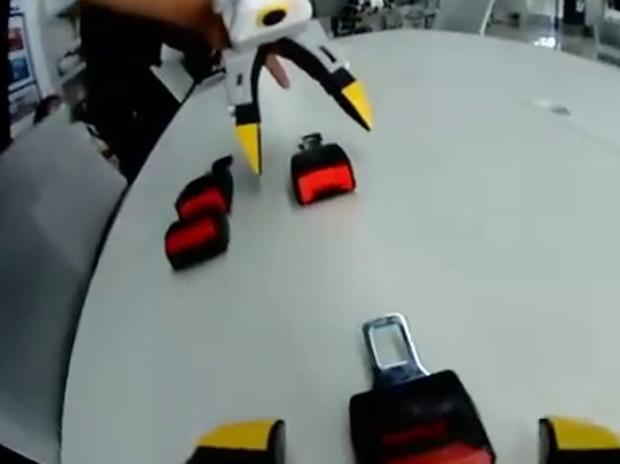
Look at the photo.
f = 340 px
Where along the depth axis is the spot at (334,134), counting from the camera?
approx. 40.6 centimetres
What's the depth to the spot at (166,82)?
approx. 110.3 centimetres
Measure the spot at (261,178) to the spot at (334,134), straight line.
approx. 11.2 centimetres
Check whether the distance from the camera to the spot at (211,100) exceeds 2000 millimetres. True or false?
false
